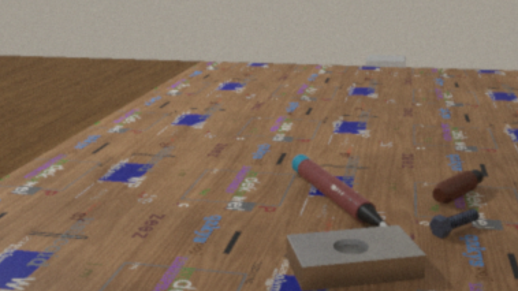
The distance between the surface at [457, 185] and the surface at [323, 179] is 9 cm.
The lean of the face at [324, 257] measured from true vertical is 89°.
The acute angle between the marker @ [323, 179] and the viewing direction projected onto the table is 20°.
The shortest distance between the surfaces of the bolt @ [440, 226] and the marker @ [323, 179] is 3 cm.
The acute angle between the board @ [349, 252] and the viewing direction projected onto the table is 80°.
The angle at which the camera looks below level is 17°.
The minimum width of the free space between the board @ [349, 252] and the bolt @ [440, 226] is 3 cm.
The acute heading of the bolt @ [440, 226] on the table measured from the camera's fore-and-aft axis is 57°.
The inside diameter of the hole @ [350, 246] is 2 cm.
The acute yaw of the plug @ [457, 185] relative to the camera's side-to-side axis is 44°.
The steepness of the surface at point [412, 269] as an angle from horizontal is 90°.
